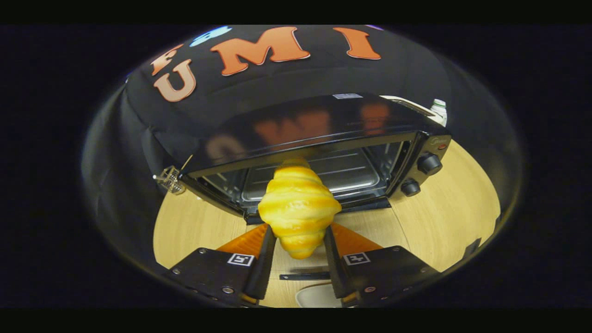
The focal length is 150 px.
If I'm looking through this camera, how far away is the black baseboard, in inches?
black baseboard not found
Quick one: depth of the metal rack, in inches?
about 10.2 inches
